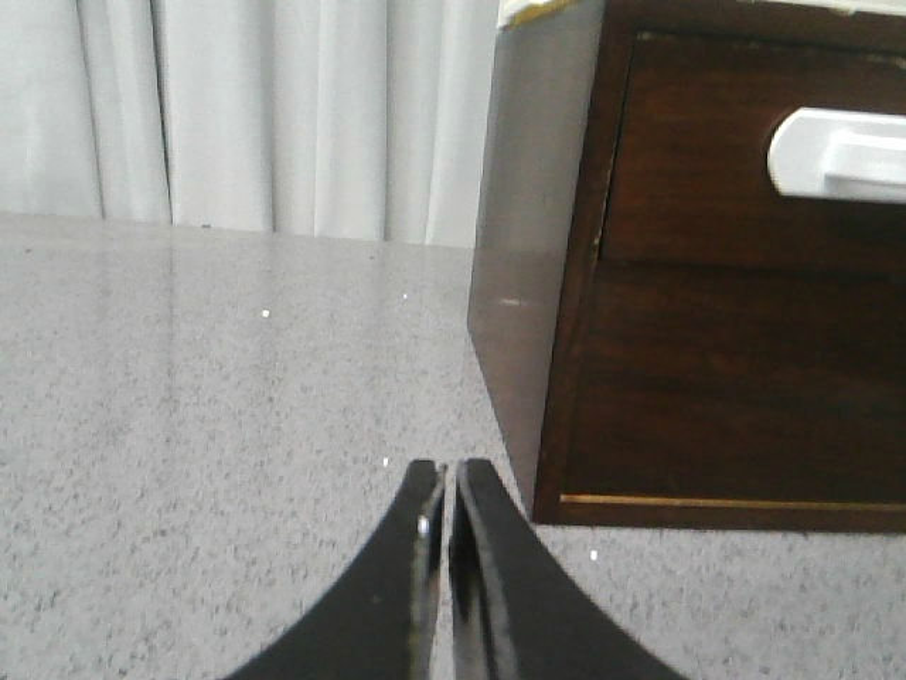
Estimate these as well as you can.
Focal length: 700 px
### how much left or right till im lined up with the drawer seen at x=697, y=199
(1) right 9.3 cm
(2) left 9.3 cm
1

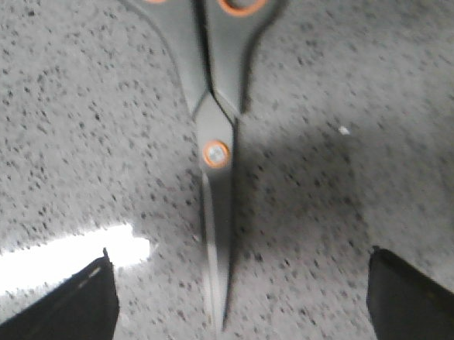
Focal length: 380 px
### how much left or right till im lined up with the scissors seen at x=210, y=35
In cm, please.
Left 1.3 cm.

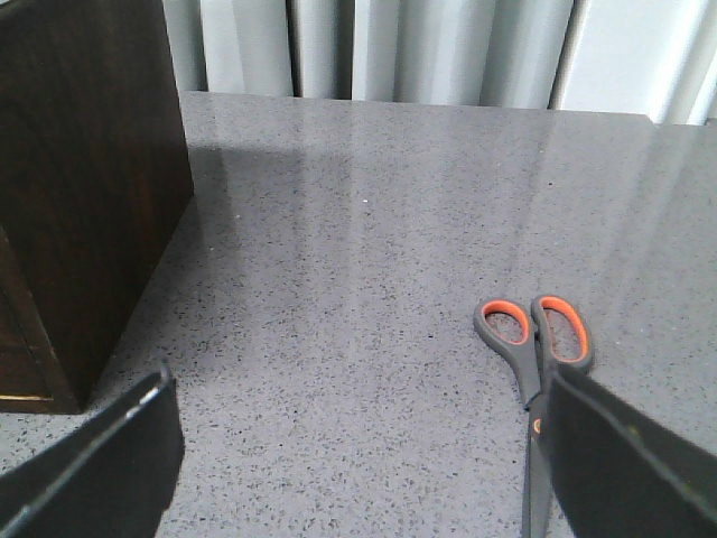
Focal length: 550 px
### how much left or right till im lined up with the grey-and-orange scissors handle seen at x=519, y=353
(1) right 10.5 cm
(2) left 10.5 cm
1

